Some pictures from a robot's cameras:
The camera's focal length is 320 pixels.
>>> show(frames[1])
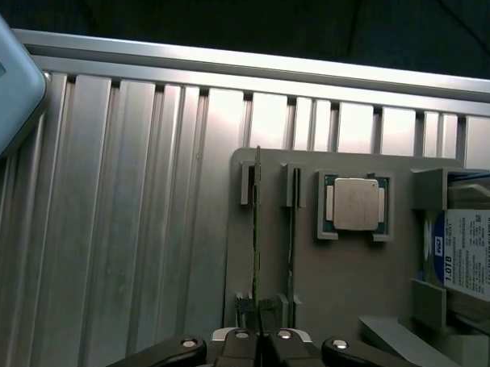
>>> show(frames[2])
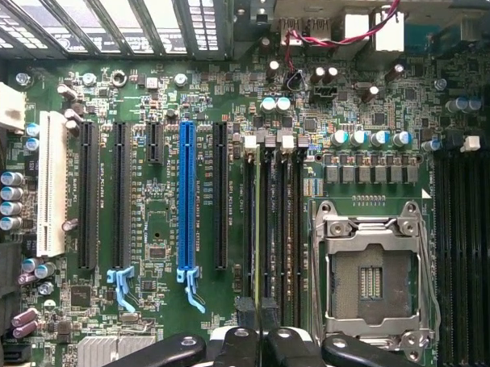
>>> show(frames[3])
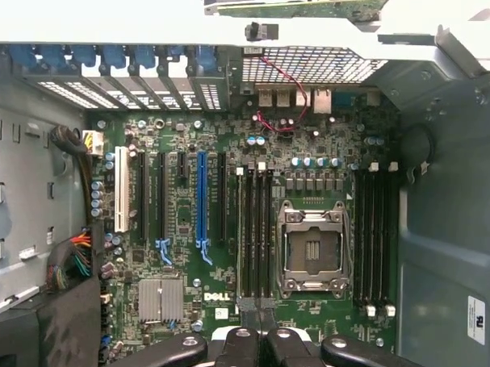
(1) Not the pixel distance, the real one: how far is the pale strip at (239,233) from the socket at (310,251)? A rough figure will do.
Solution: Estimated: 8cm.
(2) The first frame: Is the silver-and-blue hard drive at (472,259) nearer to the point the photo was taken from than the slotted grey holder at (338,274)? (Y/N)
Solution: Y
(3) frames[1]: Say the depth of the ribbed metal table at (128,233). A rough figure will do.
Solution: Roughly 27cm.
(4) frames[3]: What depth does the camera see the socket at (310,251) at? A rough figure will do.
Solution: 34cm from the camera.
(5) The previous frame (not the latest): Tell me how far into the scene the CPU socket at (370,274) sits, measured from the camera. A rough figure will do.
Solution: The CPU socket at (370,274) sits about 20cm away.
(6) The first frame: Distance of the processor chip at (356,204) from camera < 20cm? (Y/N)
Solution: N
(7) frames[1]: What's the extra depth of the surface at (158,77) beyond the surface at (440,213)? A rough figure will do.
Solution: I'd say 4cm.
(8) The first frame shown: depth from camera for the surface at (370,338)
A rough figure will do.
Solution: About 25cm from the camera.
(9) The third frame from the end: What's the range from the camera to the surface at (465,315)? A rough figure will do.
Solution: It's 22cm away.
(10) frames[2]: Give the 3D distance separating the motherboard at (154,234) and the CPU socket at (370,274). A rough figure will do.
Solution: I'd say 14cm.
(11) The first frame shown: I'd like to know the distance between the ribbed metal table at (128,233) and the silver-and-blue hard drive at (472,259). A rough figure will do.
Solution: Estimated: 26cm.
